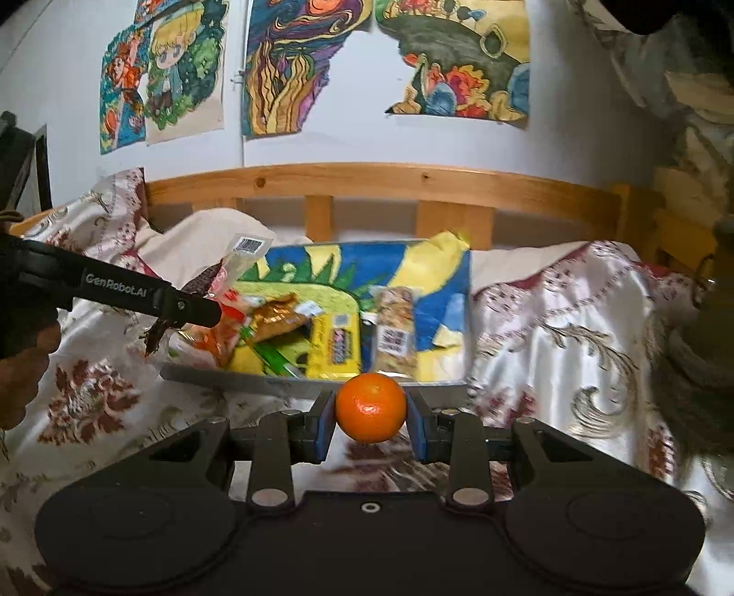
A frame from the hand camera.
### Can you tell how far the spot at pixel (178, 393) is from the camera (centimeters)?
about 32.1cm

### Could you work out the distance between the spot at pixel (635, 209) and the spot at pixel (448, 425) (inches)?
about 19.5in

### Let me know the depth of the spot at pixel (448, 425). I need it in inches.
about 3.9in

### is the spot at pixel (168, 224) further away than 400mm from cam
yes

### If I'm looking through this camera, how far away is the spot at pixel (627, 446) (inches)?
about 7.1in

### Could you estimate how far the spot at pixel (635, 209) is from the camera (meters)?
about 0.376m

